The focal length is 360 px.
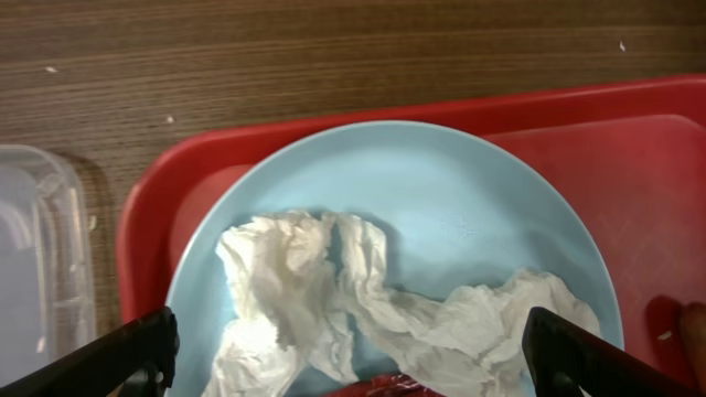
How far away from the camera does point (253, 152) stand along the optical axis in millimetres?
162

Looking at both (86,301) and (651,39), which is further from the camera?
(651,39)

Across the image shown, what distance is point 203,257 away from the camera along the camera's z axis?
147 mm

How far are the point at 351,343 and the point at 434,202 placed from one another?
0.239 feet

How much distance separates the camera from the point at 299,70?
174mm

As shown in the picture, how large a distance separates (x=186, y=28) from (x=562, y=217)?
0.636ft

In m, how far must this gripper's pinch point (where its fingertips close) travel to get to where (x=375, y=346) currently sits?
0.069

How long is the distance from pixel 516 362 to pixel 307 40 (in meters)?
0.176

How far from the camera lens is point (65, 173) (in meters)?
0.161

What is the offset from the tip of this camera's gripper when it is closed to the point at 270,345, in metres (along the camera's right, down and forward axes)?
(-0.032, 0.024, 0.046)

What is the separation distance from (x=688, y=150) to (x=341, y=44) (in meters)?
0.179

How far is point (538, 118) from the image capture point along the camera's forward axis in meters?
0.168

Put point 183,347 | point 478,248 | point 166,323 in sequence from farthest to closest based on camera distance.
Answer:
point 478,248 > point 183,347 > point 166,323

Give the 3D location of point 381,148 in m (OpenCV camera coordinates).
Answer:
(0.012, -0.022, 0.156)

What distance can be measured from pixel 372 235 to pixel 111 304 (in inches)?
4.89

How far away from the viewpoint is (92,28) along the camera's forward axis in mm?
172

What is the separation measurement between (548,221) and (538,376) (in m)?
0.084

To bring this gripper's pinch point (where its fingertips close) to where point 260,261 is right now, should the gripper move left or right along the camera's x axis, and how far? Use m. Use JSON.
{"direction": "left", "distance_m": 0.036}

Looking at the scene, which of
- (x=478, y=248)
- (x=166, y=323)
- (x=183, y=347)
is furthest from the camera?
(x=478, y=248)

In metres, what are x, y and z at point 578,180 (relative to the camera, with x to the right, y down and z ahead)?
(0.109, -0.010, 0.173)

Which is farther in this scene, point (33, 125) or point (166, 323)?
point (33, 125)

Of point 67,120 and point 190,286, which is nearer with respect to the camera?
point 190,286

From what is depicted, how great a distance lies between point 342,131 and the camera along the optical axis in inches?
5.97

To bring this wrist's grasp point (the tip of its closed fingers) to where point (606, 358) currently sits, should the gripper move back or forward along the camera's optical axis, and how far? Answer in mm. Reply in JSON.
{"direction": "back", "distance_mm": 29}

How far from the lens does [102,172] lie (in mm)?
167

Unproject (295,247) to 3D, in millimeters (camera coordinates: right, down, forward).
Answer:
(-25, 20, 151)

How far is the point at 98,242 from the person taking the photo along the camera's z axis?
164mm
